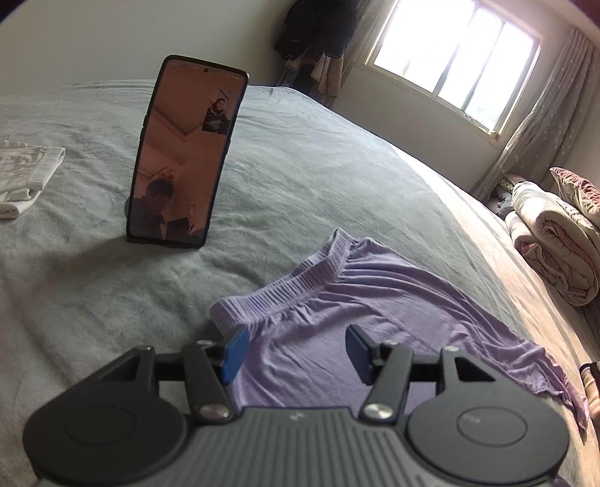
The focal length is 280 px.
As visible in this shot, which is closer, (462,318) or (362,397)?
(362,397)

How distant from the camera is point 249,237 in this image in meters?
0.28

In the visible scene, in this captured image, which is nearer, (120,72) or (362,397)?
(362,397)

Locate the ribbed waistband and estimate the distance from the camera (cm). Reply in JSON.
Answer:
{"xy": [285, 292], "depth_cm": 23.1}

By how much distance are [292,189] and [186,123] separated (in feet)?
0.73

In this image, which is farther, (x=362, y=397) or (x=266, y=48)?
(x=266, y=48)

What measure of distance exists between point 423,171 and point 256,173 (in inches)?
37.98

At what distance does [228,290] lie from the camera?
21.7cm

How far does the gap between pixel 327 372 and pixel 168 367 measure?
0.417ft

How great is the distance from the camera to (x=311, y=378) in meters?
0.18

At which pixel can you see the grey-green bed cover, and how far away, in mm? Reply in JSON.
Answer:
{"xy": [337, 168], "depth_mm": 569}

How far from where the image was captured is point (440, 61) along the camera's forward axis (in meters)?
1.79

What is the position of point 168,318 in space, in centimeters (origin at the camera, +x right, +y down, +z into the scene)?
(-8.8, 3.7, 17.7)

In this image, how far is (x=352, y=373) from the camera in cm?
19.3

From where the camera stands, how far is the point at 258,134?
57.0cm

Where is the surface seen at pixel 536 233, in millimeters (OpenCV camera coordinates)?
(943, -119, 793)

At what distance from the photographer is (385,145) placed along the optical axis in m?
1.26

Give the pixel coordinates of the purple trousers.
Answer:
(375, 329)

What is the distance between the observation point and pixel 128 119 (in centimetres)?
40.6

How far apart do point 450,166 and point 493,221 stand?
133.5 cm
